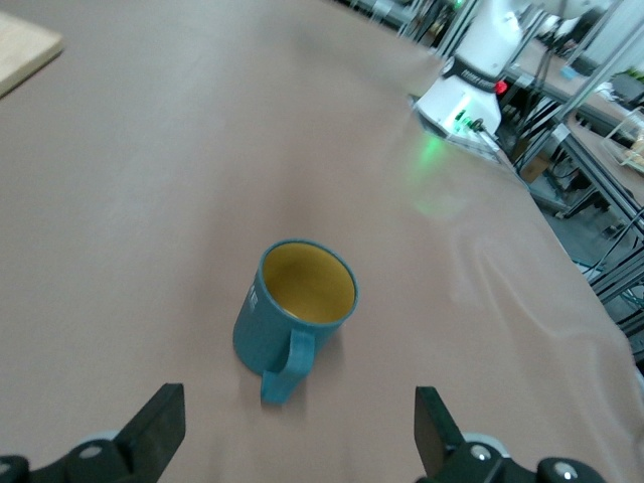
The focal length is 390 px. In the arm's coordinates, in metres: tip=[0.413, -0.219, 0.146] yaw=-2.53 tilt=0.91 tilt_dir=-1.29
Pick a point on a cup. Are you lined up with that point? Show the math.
Cup: pixel (303, 294)
Spot straight below the gripper: (225, 478)
Offset right in the picture ≈ 0.035 m
Offset up in the picture ≈ 0.132 m
Picture right, in the arm's axes = (cos(yaw), sin(yaw)) = (cos(-2.53), sin(-2.53)) = (-0.819, -0.574)
Picture up, in the arm's axes = (-sin(yaw), cos(yaw)) = (0.574, -0.819)
Move = offset right × picture right + offset up × picture up = 0.035 × (-0.819, -0.574) + 0.132 × (0.574, -0.819) = (0.047, -0.128) m
New position = tip + move = (0.413, -0.219) + (0.047, -0.128) = (0.460, -0.347) m
Length of the move = √(0.047² + (-0.128)²) = 0.136 m
Lined up (within 0.02 m)? 0.136 ≥ 0.02, so no
